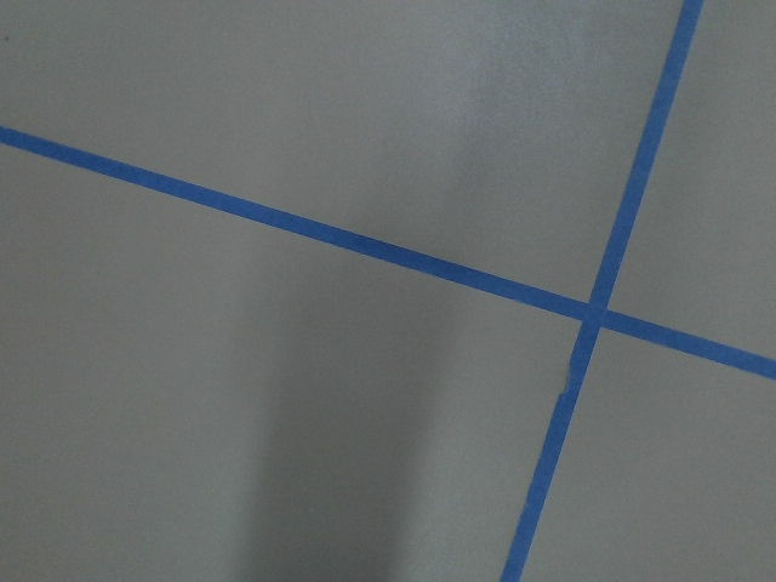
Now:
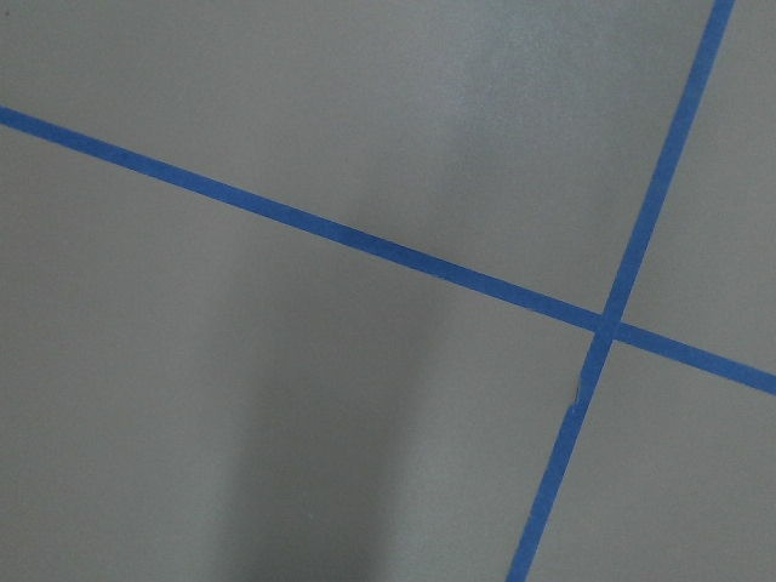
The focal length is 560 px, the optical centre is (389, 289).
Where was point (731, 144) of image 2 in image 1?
[709, 130]
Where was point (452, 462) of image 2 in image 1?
[447, 454]
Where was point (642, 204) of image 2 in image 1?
[623, 193]
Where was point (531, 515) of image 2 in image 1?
[527, 503]
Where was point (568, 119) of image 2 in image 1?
[547, 113]
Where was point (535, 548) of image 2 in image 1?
[532, 536]
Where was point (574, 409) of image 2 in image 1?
[564, 397]
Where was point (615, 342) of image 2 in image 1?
[602, 329]
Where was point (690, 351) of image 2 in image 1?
[677, 335]
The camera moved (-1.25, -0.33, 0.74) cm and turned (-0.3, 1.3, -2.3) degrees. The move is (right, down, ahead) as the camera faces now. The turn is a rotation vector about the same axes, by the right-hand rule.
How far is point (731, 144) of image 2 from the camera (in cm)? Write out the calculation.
Match in image 1: (709, 130)
Lens distortion: small
Corrected for the turn = (709, 130) rotated by (0.3, -1.3, 2.3) degrees = (699, 141)
Parallax in x = 699 - 731 = -32 px
Pixels from centre = 699 - 389 = 310 px
Depth = (focal length · move right - pixels from centre · move ahead) / parallax = (560 · (-1.25) - 310 · 0.74) / (-32) = (-700 - 229.4) / (-32) = -929.4 / (-32) = 29.0 cm
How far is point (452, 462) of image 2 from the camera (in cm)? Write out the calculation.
Match in image 1: (447, 454)
Lens distortion: small
Corrected for the turn = (447, 454) rotated by (0.3, -1.3, 2.3) degrees = (428, 452)
Parallax in x = 428 - 452 = -24 px
Pixels from centre = 428 - 389 = 39 px
Depth = (focal length · move right - pixels from centre · move ahead) / parallax = (560 · (-1.25) - 39 · 0.74) / (-24) = (-700 - 28.86) / (-24) = -728.86 / (-24) = 30.4 cm
